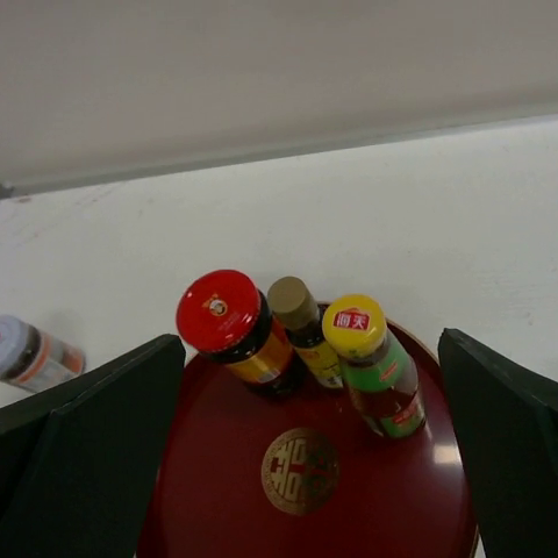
How far do I shift left or right to line up with the yellow-capped sauce bottle at [378, 371]? Measure in m. -> right: 0.036 meters
Should the jaws be shifted right to match up with the red-capped jar at [226, 320]? Reply YES or NO. -> NO
What left-right shift would put the TCP in line with the tan-capped dark sauce bottle at [293, 305]? Measure in m. -> left: 0.015 meters
Report the distance the yellow-capped sauce bottle at [378, 371] lies ahead of the fingertips along the gripper's heading. Measure in m. -> approx. 0.049 meters
How deep is the tan-capped dark sauce bottle at [293, 305] relative to the fingertips, in the gripper's pointing direction? Measure in m. -> approx. 0.100 meters
